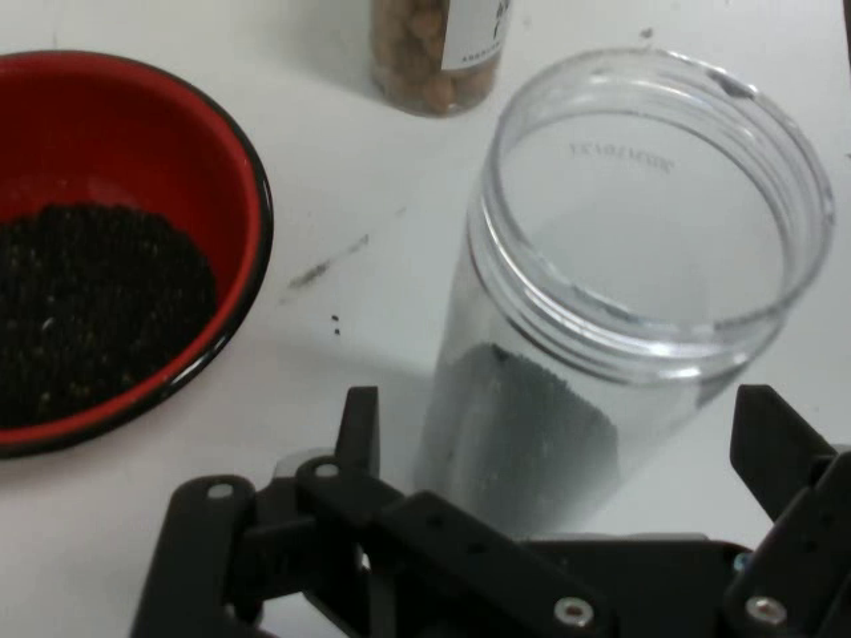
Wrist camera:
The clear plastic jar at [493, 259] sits 14.4 cm from the camera.
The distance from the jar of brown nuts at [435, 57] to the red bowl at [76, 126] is 14.9 cm.
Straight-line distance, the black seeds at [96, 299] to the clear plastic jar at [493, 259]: 19.9 cm.
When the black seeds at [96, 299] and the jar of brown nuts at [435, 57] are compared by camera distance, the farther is the jar of brown nuts.
